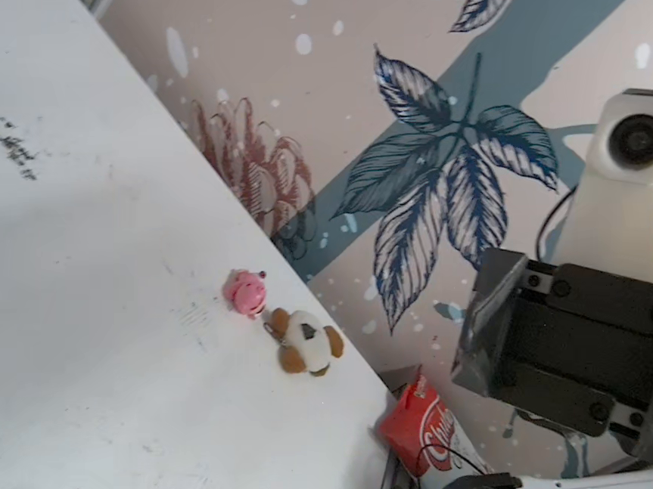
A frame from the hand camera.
Someone told to hand over the right one of the brown-and-white toy at pixel (310, 345) and the red packet at pixel (424, 420), as seen in this photo, gives the brown-and-white toy at pixel (310, 345). Was that wrong? Answer: yes
To crop this photo so the red packet at pixel (424, 420) stays in but the brown-and-white toy at pixel (310, 345) is cut off, which side should I trim from, right or left? Answer: left
If the image is read out row by row starting from the top, is the pink toy at pixel (246, 292) reached after the red packet at pixel (424, 420)? Answer: no
